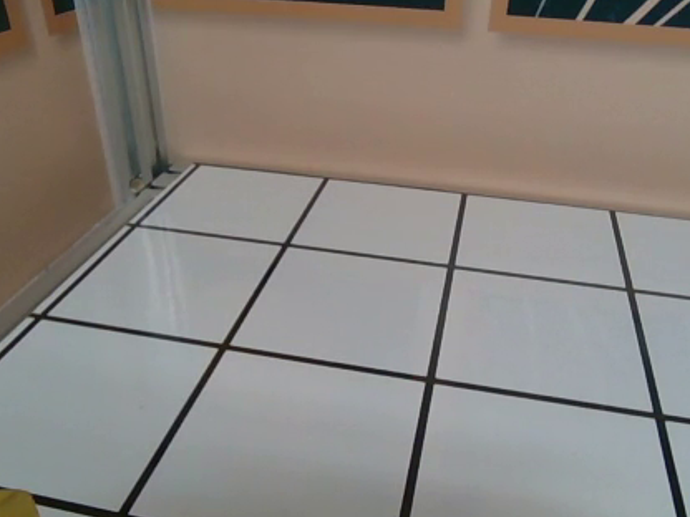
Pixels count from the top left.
[INFO] point x=634, y=256 camera range (centimetres): 39
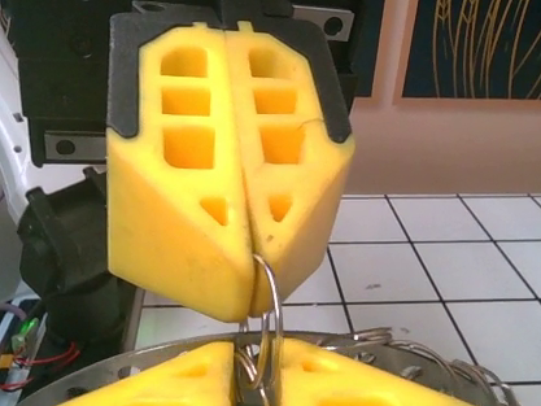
[INFO] point x=55, y=200 camera range (centimetres): 37
